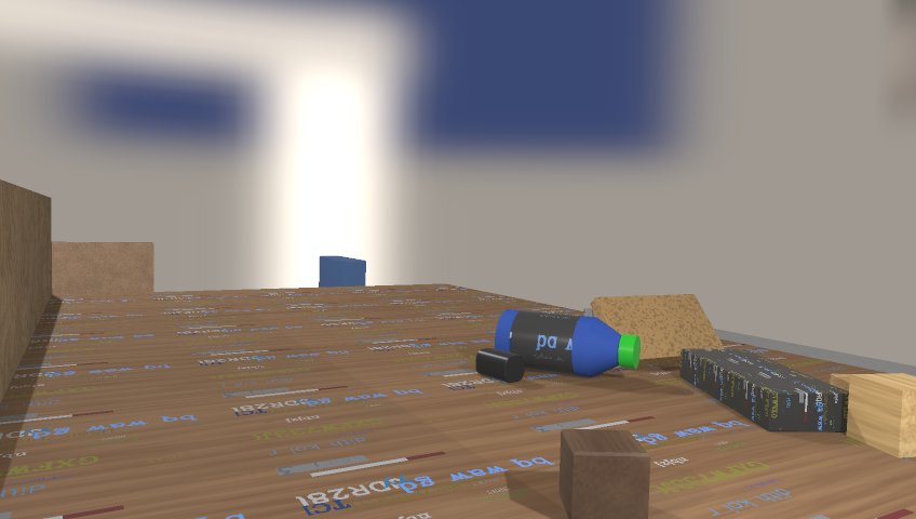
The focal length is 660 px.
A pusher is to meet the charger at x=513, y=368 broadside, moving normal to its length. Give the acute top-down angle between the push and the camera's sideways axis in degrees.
39°

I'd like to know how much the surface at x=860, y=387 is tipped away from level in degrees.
90°

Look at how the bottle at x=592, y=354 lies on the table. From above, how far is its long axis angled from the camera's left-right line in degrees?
28°

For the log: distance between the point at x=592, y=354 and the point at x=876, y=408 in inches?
8.6 inches

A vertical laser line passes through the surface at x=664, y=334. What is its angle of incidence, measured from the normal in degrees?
48°

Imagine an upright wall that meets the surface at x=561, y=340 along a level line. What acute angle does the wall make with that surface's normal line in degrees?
73°

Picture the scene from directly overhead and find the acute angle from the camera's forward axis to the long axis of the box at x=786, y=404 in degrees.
3°

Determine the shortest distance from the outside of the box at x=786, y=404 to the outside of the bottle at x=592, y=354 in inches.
1.7 inches

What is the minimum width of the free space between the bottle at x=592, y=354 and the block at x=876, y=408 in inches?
6.7 inches

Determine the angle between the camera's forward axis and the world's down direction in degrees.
87°

